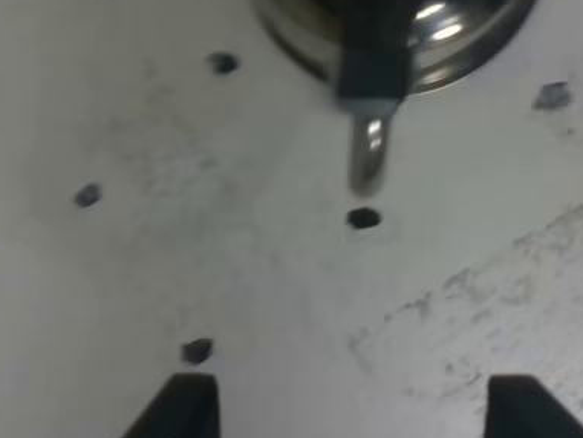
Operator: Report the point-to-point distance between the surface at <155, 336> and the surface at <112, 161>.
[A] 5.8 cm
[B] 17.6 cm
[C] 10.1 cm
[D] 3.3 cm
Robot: [A] 5.8 cm
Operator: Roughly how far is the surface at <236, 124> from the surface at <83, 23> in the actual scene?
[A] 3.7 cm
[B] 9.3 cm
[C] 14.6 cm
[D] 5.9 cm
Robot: [D] 5.9 cm
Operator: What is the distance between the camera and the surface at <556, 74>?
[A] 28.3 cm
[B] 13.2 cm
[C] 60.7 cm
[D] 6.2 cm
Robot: [A] 28.3 cm
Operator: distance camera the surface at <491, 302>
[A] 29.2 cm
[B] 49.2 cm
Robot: [A] 29.2 cm
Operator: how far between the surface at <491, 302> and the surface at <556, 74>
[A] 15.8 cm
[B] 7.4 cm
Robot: [B] 7.4 cm
